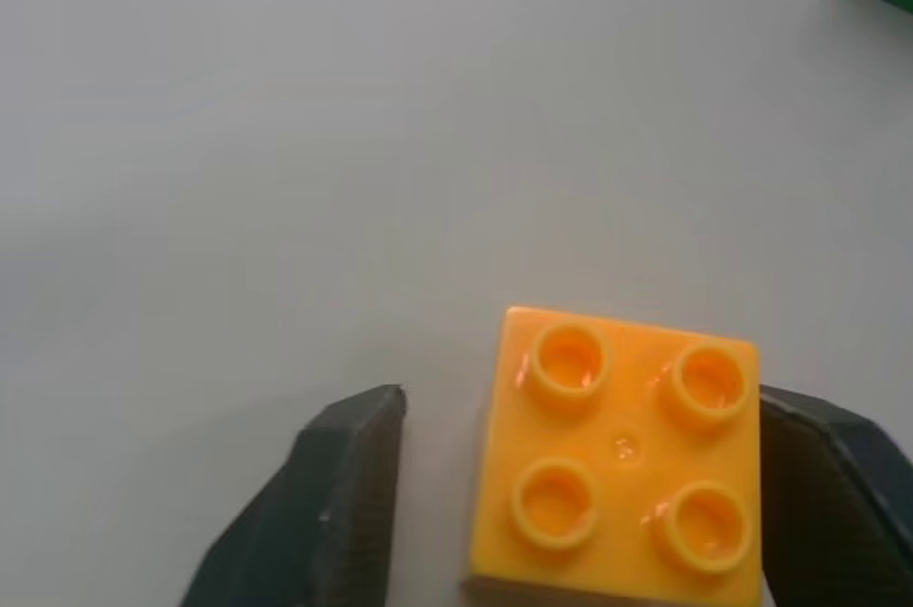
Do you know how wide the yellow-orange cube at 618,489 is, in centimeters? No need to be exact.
3 centimeters
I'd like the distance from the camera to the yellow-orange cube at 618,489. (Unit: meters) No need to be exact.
0.08 meters
